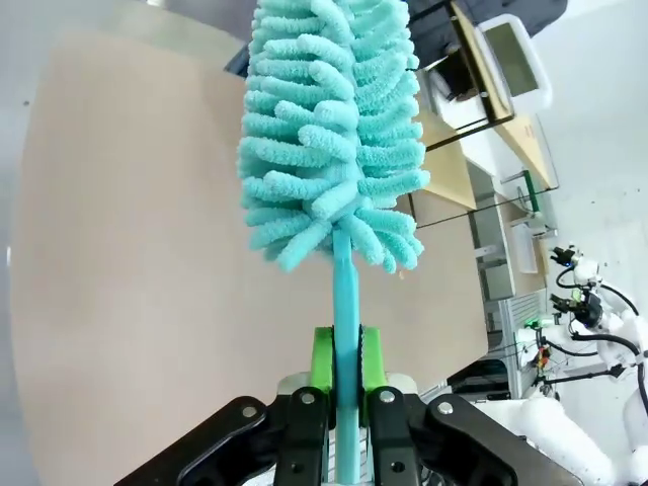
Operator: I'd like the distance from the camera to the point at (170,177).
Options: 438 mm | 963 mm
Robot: 438 mm
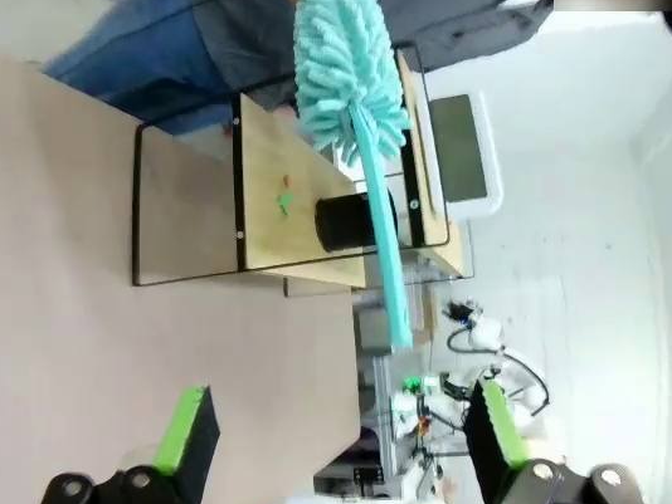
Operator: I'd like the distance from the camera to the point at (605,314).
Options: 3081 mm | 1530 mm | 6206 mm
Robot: 3081 mm
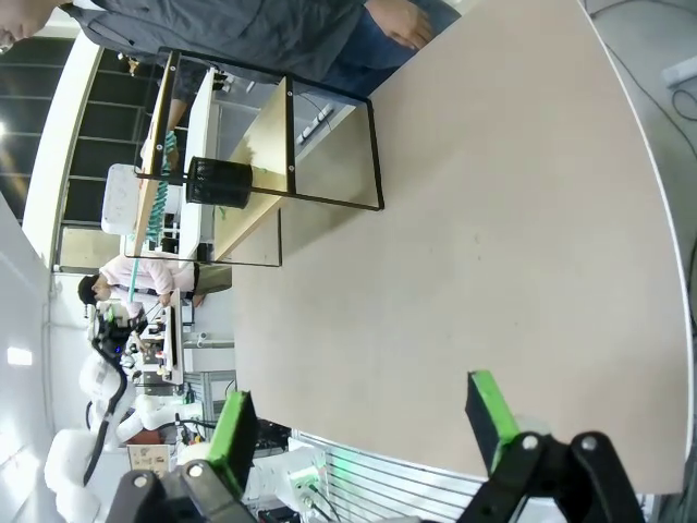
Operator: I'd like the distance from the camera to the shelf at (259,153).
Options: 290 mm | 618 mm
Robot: 618 mm
